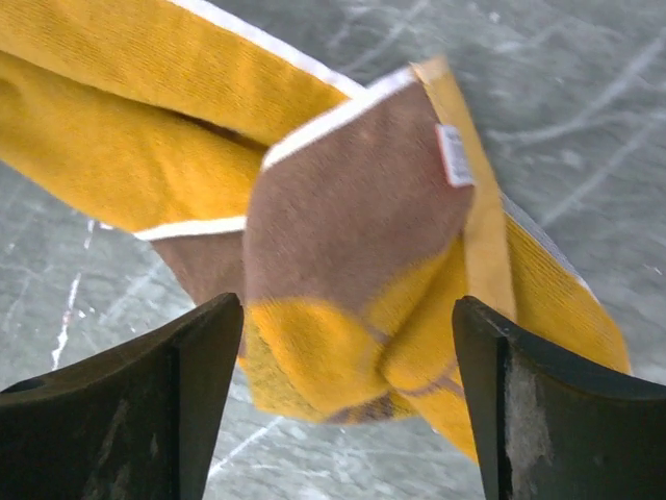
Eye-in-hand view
[request] From where the camera sits, does the spot at column 226, row 160 lie nearer than the spot at column 519, row 48?
[reply] Nope
[request] camera to the spot at column 163, row 403 distance pls
(Unit: inches) A rough figure will do. Tell me briefly.
[reply] 4 inches, roughly.
[request] I need to know: is the spot at column 468, row 292 over 13 inches from the camera?
[reply] Nope
[request] Quick one: the spot at column 308, row 35 nearer the lens than the spot at column 252, row 436?
[reply] Yep
[request] Does the spot at column 587, row 297 fall at a range of less than 4 inches from the camera?
[reply] Nope
